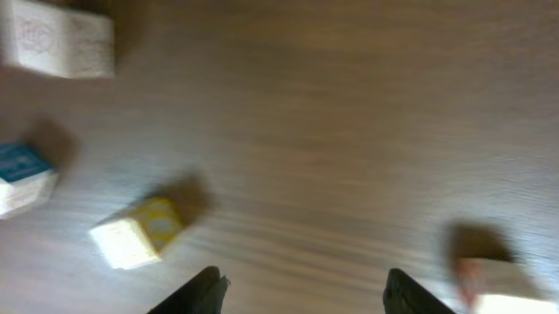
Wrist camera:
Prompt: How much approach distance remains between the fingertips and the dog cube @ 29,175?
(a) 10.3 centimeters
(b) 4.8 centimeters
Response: a

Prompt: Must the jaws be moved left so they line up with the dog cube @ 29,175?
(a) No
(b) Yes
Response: b

